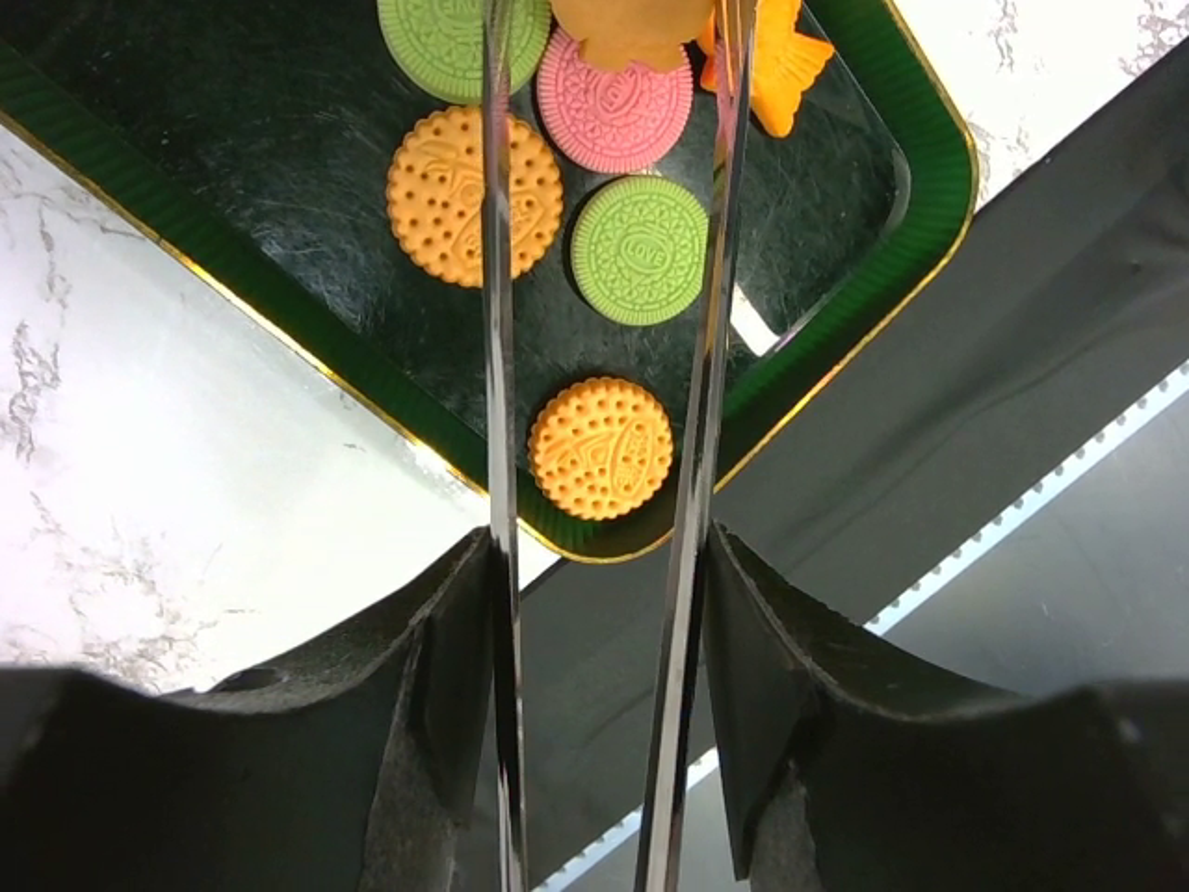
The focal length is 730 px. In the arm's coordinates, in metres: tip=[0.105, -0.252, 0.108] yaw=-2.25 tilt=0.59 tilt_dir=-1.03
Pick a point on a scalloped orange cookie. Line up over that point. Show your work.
Scalloped orange cookie: at (601, 441)
Where the gripper would land: (537, 420)
Gap right in the picture ≈ 0.020 m
Gap up in the picture ≈ -0.008 m
Picture right, in the arm's axes = (cos(yaw), sin(yaw)) = (cos(-2.25), sin(-2.25)) = (-0.628, -0.778)
Picture up, in the arm's axes = (-sin(yaw), cos(yaw)) = (0.778, -0.628)
Move = gap right * picture right + gap up * picture up = 0.020 * (-0.628, -0.778) + (-0.008) * (0.778, -0.628) = (-0.019, -0.011) m
Goal = tip + move = (0.105, -0.252) + (-0.019, -0.011) = (0.086, -0.263) m
Length of the move = sqrt((-0.019)^2 + (-0.011)^2) = 0.022 m
Lined up already (within 0.02 m)? 0.022 >= 0.02, so no
